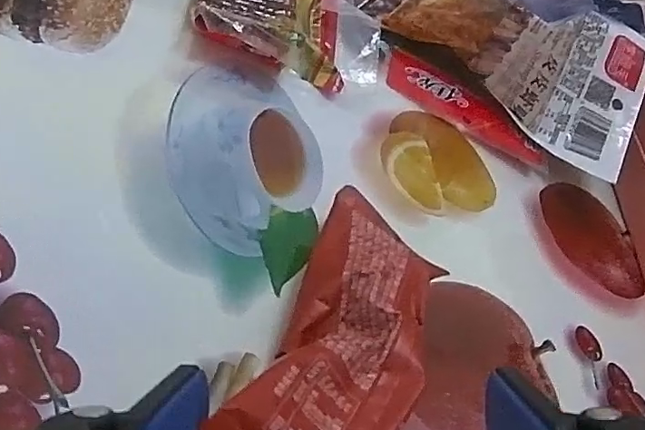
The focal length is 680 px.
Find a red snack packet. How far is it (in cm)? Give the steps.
Location: (432, 88)
Endpoints: (389, 63), (543, 152)
Size in pixels = sqrt((543 - 389)**2 + (152 - 63)**2) = 178 px
Real size ~ 10.6 cm
Depth = focal length * real size / size in pixels = 680 * 10.6 / 178 = 40.5 cm
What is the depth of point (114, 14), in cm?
28.3
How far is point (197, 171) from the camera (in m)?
0.251
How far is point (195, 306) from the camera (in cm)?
21.2
